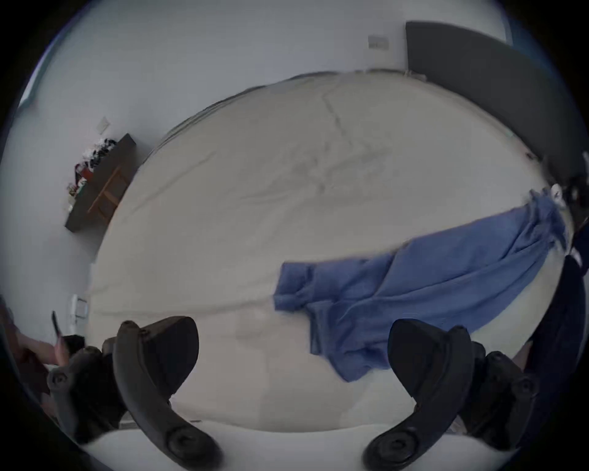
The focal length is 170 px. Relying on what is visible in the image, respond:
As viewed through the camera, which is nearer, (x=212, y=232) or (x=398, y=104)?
(x=212, y=232)

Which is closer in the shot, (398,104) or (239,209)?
(239,209)

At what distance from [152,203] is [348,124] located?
57.4 centimetres

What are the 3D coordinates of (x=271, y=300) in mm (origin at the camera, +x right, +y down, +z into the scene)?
(-26, 74, 190)

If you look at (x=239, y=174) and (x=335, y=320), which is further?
(x=239, y=174)

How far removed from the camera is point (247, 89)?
0.861 m

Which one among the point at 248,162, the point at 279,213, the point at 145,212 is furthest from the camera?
the point at 145,212

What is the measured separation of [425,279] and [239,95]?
47.22 inches

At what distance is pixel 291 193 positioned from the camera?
0.262 m

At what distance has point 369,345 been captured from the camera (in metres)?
0.140

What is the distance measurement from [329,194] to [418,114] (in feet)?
1.300

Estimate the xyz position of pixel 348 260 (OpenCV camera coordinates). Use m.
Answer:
(0.061, 0.027, 0.189)

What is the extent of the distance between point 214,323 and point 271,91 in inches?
36.40

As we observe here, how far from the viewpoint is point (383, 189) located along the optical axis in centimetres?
22.5

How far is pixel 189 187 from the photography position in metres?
0.363

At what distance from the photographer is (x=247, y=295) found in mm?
201

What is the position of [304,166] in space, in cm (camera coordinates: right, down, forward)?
(1.8, -12.2, 28.8)

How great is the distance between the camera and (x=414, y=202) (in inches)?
7.98

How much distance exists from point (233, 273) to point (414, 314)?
221 millimetres

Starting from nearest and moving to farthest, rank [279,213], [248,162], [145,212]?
1. [279,213]
2. [248,162]
3. [145,212]

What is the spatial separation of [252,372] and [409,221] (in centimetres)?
26.1

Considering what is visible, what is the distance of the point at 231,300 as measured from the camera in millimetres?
203

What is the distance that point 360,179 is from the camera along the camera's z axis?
244mm
